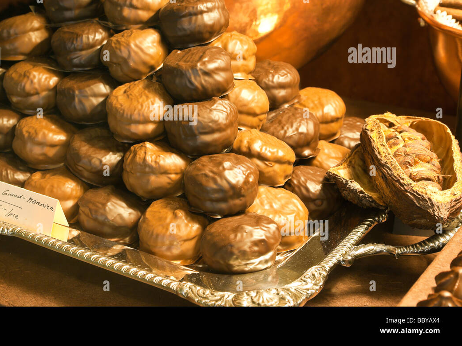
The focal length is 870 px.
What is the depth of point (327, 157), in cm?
75.4
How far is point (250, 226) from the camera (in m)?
0.64
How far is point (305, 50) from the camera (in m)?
0.87
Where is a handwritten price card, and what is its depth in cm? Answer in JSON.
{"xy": [17, 206], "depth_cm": 70.8}
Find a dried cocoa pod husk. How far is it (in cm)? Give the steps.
Position in the image: (356, 180)
Edges: (343, 159), (373, 207)
Size in the image = sqrt((373 - 343)^2 + (207 - 159)^2) = 57 px
Physical size ≈ 4.5 cm
Depth = focal length * physical size / size in the image = 870 * 4.5 / 57 = 68.7 cm
